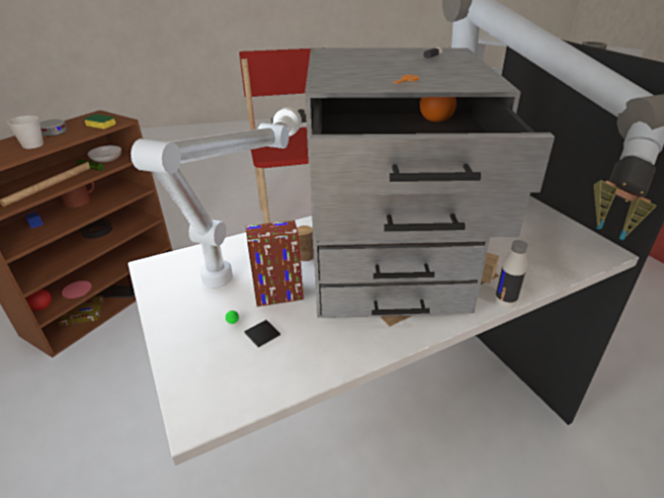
**Compared to the tile at pixel [262, 333], how much farther from the lens is the cylinder at pixel [305, 242], in cm? Format: JSON**
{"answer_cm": 17.1}

**Compared to the bottle at pixel [512, 275], how much farther from the lens is the surface at [485, 425], in cm? Format: JSON**
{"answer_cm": 57.1}

**Compared to the surface at [471, 106], how much farther from the lens is the surface at [215, 251], in cm? Format: JSON**
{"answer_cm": 13.5}

**Compared to the surface at [260, 234], how much farther from the lens is the surface at [520, 55], in cm? Format: JSON**
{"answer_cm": 35.6}

